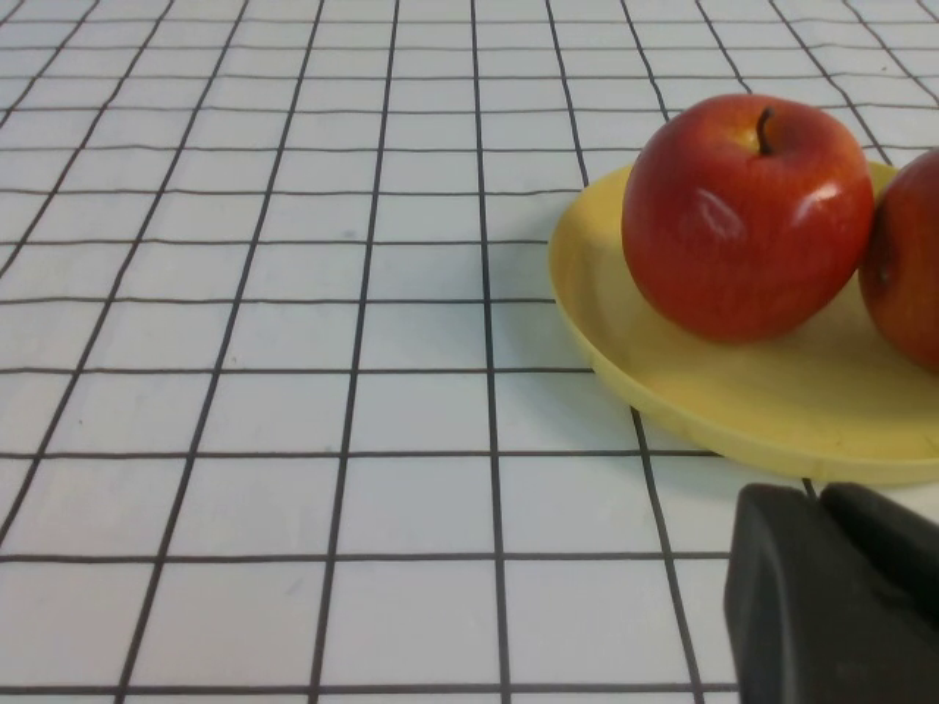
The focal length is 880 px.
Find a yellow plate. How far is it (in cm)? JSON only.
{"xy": [823, 404], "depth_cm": 29.4}
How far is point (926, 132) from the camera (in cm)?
44.1
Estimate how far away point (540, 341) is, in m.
0.32
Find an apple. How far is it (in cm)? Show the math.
Pixel: (748, 198)
Opposite edges: (715, 340), (776, 97)
Size in pixels = √((776 − 715)² + (340 − 97)²) = 251 px
True size ≈ 8.2 cm
Distance = focal length × true size / size in pixels = 880 × 8.2 / 251 = 28.7 cm
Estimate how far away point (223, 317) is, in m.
0.34
